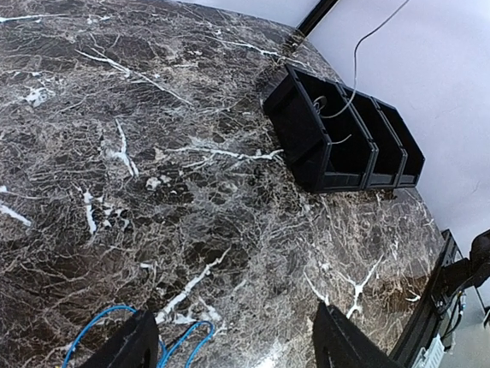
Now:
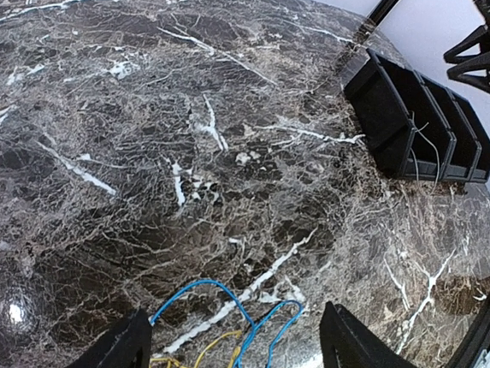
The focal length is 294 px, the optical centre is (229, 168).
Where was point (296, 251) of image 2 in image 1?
[209, 272]
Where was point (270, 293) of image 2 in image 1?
[185, 315]
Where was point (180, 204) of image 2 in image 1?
[92, 232]
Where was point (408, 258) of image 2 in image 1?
[330, 269]
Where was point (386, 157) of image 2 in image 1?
[304, 171]
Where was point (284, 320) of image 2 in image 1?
[200, 339]
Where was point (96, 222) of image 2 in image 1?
[14, 253]
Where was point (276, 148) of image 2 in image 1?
[188, 170]
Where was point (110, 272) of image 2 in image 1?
[30, 302]
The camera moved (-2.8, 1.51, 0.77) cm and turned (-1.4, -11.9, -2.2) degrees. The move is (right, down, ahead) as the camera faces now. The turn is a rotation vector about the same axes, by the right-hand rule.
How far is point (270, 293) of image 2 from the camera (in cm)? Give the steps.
Same point in image 1: (185, 315)
Lens distortion: too large to triangulate
Depth: about 22.4 cm
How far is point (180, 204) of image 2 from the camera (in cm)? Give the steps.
Same point in image 1: (92, 232)
Lens distortion: too large to triangulate
Depth: about 23.6 cm
